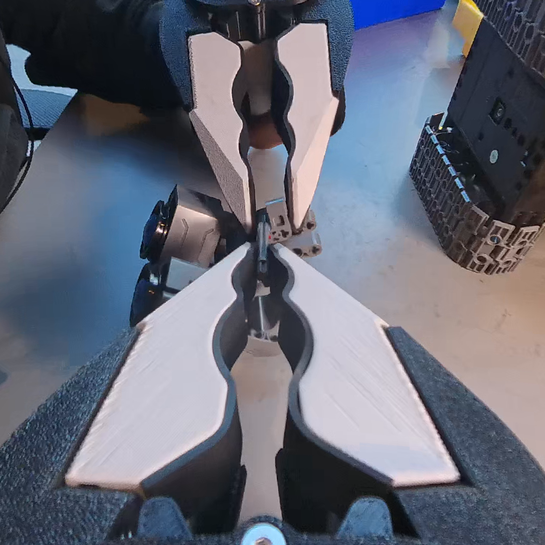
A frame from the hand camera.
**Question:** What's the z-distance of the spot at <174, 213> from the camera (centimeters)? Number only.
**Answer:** 17.8

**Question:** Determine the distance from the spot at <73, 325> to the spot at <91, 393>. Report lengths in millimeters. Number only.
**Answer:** 145

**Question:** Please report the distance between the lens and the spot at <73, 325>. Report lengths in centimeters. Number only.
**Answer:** 20.5

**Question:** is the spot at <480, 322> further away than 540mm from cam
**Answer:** No.

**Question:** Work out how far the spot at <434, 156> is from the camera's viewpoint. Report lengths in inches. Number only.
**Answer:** 10.7

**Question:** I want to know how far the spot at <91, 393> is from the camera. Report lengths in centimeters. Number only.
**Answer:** 7.6

